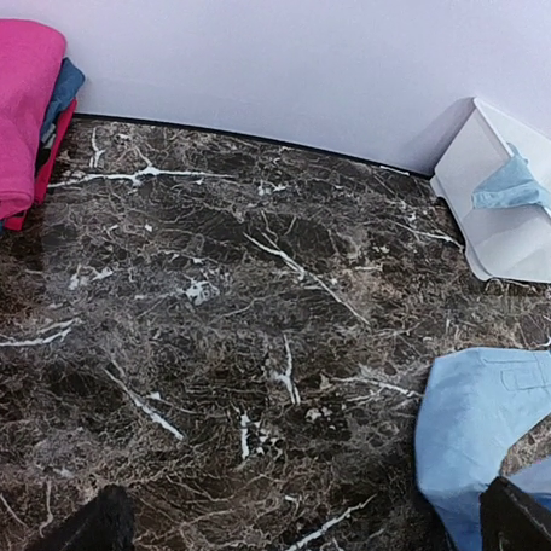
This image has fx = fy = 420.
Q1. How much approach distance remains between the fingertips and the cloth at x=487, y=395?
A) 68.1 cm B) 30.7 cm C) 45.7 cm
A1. B) 30.7 cm

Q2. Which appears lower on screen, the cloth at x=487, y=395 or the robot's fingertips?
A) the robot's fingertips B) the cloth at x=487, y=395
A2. A) the robot's fingertips

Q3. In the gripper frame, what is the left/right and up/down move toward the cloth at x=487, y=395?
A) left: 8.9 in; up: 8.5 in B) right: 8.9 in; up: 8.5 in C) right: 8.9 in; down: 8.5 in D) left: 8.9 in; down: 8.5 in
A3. C) right: 8.9 in; down: 8.5 in

